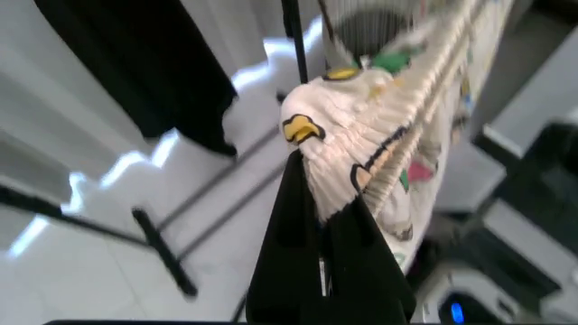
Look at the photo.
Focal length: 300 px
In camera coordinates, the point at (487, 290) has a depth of 43 centimeters.
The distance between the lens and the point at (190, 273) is 96 centimeters.
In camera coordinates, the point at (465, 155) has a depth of 102 centimeters.
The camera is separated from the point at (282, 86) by 125 centimeters.
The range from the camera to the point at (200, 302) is 91 centimeters.
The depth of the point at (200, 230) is 102 centimeters.
